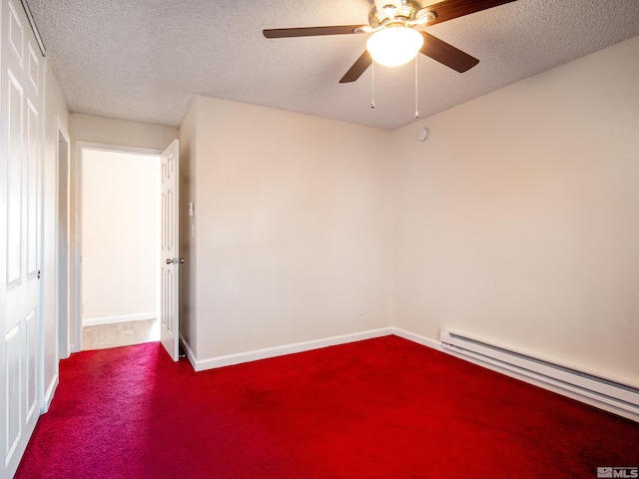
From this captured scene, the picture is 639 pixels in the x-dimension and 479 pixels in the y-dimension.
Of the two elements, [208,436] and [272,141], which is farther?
[272,141]

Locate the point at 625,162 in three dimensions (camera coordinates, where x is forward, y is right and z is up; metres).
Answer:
(2.18, 1.96, 0.49)

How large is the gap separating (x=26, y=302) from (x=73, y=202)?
1.99 metres

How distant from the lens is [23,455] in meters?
1.79

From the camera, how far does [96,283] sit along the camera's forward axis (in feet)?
15.3

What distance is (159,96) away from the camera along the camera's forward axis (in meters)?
2.99

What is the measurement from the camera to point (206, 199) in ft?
9.87

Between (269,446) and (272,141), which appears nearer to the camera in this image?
(269,446)

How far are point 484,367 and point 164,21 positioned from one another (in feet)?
11.4

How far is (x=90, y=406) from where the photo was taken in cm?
234

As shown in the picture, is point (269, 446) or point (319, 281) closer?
point (269, 446)

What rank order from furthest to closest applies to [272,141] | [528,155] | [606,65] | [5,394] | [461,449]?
[272,141]
[528,155]
[606,65]
[461,449]
[5,394]

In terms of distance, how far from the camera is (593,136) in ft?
7.63

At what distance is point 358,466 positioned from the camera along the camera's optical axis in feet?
5.68

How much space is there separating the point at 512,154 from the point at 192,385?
317 centimetres

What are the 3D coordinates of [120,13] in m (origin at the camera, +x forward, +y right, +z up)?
(1.89, -1.11, 1.25)

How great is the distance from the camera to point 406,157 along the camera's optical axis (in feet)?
12.5

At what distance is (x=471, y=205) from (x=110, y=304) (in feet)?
15.6

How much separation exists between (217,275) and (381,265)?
6.13 ft

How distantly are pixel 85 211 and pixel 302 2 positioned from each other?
4.25 metres

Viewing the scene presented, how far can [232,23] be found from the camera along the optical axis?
1.97 metres

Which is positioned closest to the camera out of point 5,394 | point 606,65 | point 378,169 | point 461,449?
point 5,394

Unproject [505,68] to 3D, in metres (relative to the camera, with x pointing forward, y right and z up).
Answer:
(2.52, 1.38, 1.27)
